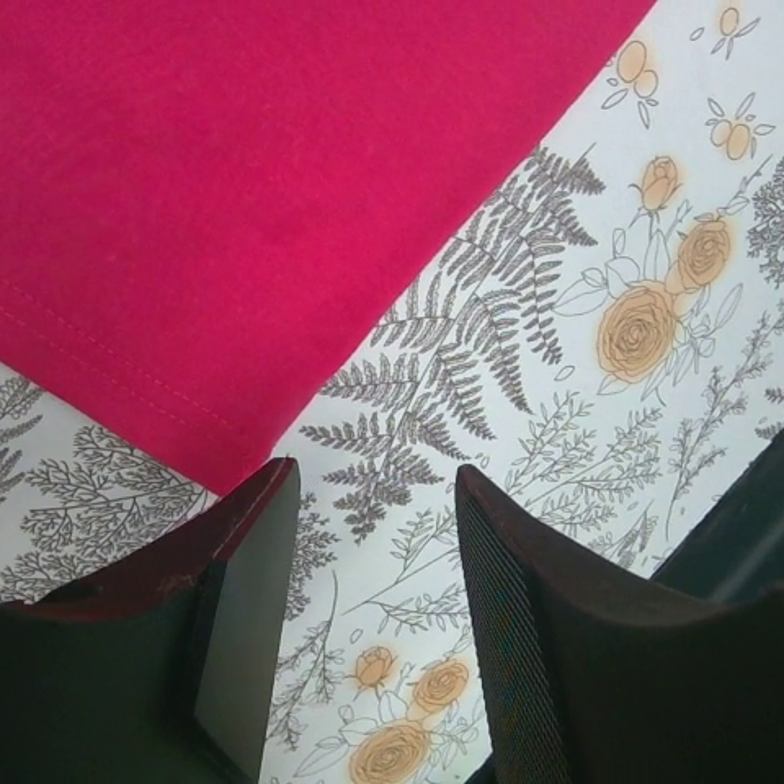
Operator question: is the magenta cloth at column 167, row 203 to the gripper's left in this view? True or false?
true
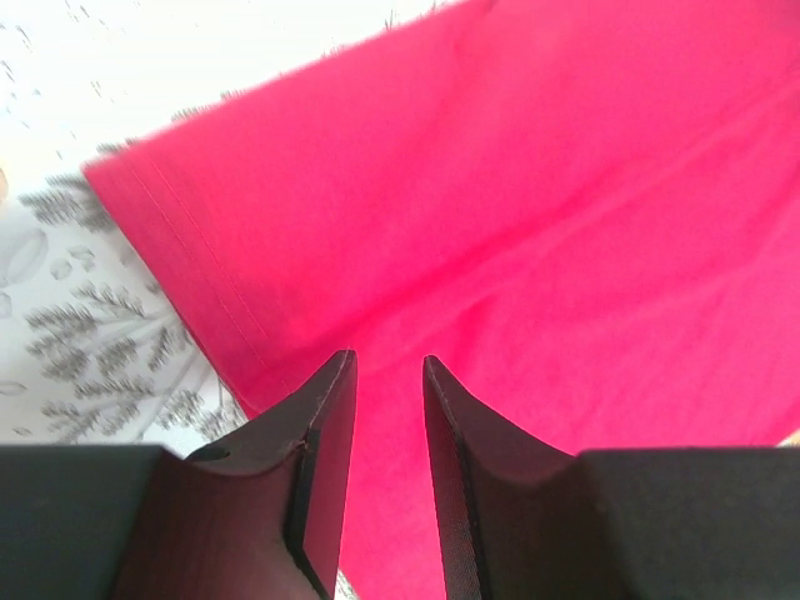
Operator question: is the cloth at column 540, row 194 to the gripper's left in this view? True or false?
false
